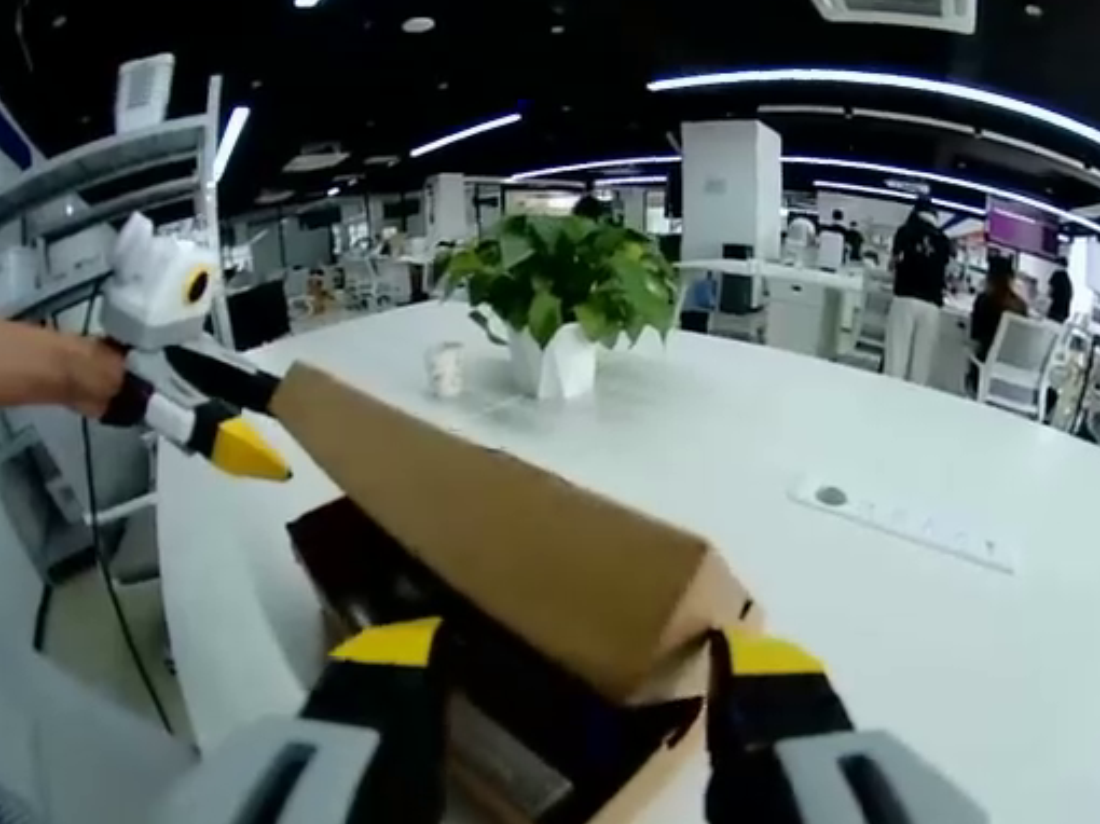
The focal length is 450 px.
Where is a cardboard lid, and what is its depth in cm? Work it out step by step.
Pixel: (507, 531)
Edges: (474, 602), (536, 464)
Size in the image = √((536 - 474)² + (602 - 464)²) = 151 px
Actual size ≈ 4.1 cm
Distance = focal length × actual size / size in the image = 450 × 4.1 / 151 = 12.2 cm
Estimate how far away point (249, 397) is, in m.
0.268
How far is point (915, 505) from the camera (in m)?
0.414
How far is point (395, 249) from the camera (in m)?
5.627
